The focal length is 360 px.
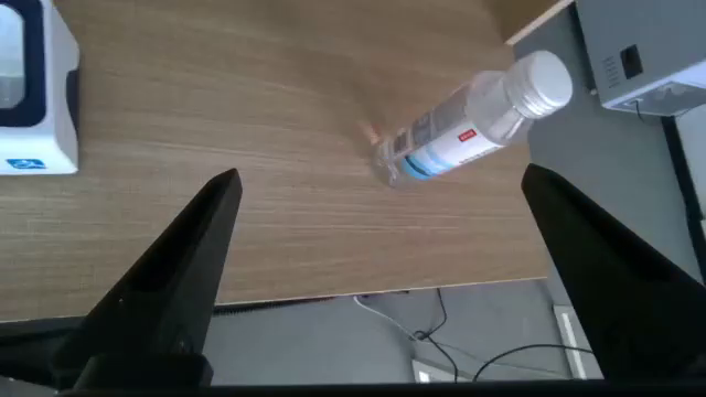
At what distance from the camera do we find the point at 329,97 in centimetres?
39.1

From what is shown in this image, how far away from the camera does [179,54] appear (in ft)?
1.09

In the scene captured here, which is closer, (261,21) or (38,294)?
(38,294)

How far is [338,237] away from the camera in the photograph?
358 millimetres

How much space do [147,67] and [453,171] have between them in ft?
1.12

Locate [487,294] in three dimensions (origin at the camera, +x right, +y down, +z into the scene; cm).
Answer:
(50.7, 36.5, 133.7)

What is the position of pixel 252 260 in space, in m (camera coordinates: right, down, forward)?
(-0.089, 0.056, 0.318)

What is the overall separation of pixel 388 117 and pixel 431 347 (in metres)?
1.01

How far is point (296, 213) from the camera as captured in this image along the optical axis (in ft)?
1.13

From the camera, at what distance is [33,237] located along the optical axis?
25.6cm

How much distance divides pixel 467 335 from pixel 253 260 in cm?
114.0

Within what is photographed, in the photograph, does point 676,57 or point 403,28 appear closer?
point 403,28

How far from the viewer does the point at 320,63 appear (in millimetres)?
396

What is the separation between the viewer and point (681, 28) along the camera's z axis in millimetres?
1234

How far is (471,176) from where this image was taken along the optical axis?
1.479ft

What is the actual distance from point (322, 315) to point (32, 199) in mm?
905

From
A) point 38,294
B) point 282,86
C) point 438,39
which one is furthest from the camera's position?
point 438,39
